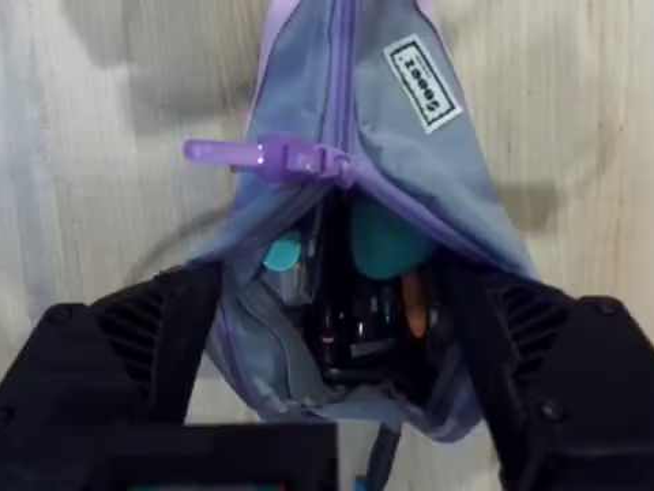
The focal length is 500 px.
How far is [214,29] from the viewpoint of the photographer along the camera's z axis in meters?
0.25

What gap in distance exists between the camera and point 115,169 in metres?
0.26

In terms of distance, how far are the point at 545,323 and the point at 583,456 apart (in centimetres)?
5.6

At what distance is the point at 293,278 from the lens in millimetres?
219

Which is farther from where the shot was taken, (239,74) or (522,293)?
(239,74)

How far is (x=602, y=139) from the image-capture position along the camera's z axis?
10.03 inches

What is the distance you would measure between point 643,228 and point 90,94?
0.30 meters

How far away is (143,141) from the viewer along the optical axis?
0.26 metres

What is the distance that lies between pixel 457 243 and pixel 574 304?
0.05m

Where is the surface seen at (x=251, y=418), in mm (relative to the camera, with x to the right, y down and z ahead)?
(-43, 97, 282)

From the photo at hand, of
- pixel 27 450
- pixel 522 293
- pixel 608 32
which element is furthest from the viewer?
pixel 608 32

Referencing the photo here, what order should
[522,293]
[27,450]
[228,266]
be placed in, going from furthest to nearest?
[228,266] > [522,293] > [27,450]

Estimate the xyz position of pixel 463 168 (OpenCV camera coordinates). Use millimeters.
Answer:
(55, -31, 199)

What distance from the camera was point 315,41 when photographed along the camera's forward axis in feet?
0.65

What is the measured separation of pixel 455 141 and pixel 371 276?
70mm

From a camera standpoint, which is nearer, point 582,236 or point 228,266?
point 228,266

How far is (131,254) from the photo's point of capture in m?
0.27

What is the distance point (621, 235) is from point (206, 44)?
238 millimetres

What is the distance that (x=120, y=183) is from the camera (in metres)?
0.27

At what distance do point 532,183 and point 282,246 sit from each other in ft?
0.45

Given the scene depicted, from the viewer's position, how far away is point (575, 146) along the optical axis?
0.26 m

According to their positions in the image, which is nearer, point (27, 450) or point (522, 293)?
point (27, 450)

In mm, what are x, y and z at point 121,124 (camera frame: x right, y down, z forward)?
(-107, -63, 260)
